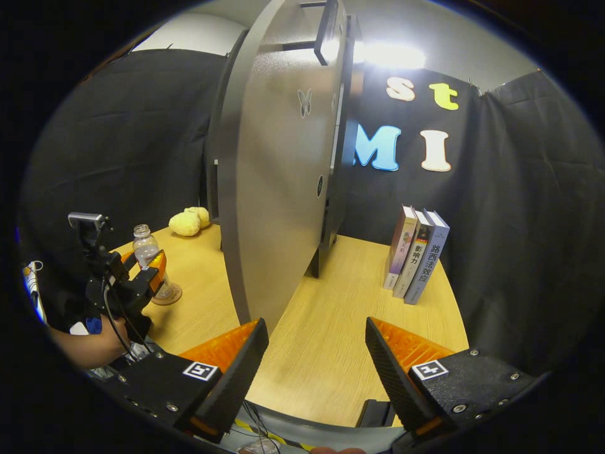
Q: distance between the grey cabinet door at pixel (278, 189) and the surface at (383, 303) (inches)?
18 in.
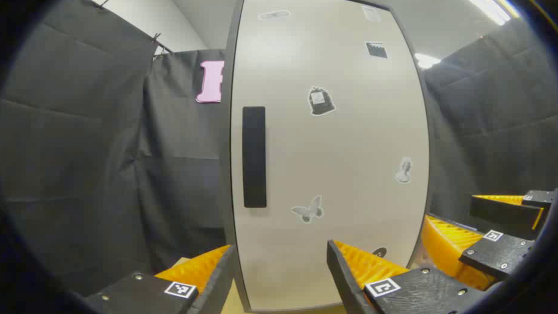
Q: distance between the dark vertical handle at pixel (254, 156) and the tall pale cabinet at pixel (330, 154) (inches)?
5 in.
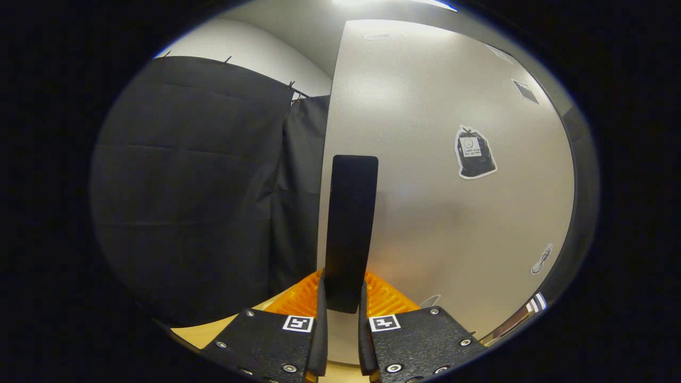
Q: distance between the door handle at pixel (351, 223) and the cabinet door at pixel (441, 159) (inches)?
4 in.
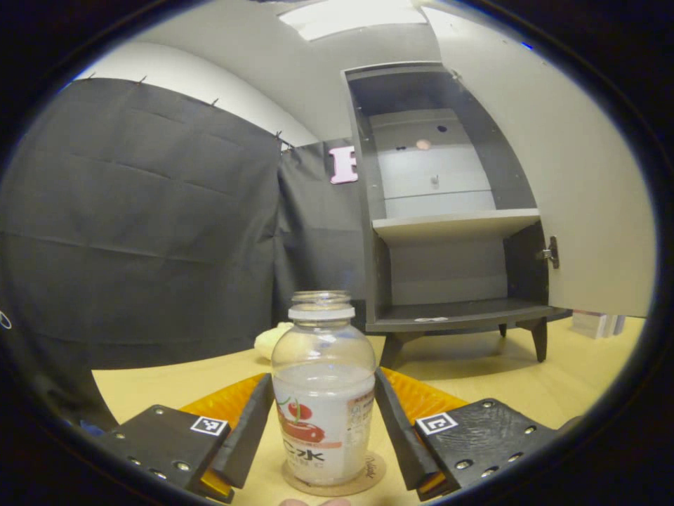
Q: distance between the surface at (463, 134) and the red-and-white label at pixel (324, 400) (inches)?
34 in.
